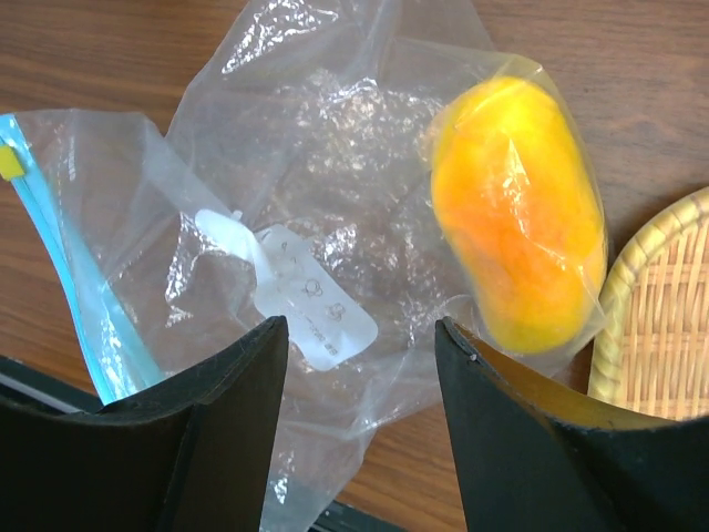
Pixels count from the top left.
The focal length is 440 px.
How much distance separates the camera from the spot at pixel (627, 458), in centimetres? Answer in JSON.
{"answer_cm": 4.7}

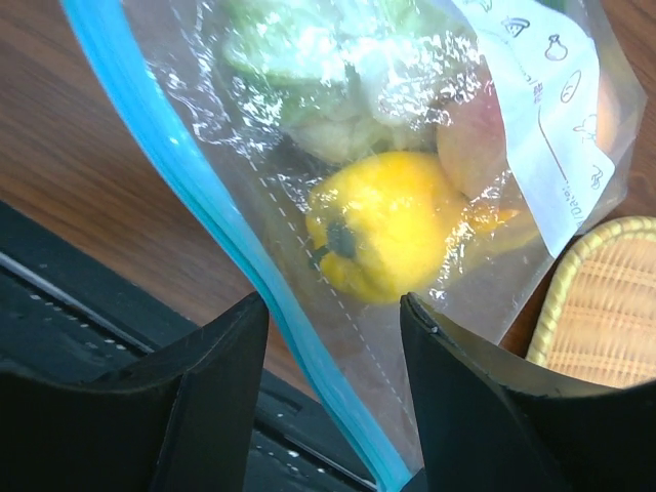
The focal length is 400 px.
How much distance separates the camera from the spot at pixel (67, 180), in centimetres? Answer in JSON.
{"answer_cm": 24.1}

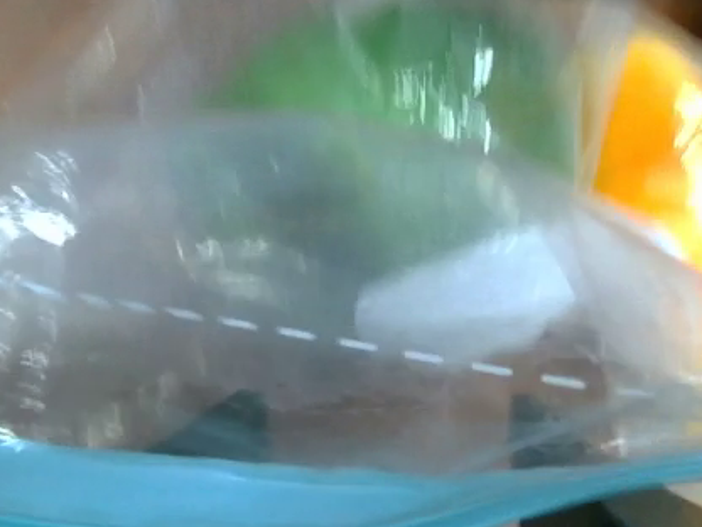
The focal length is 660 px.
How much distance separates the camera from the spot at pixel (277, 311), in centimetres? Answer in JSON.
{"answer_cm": 15.8}

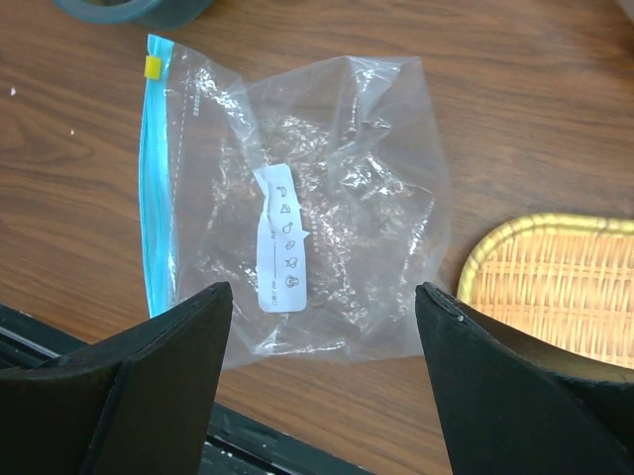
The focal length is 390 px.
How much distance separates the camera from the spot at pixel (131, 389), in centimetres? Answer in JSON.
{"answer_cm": 7.5}

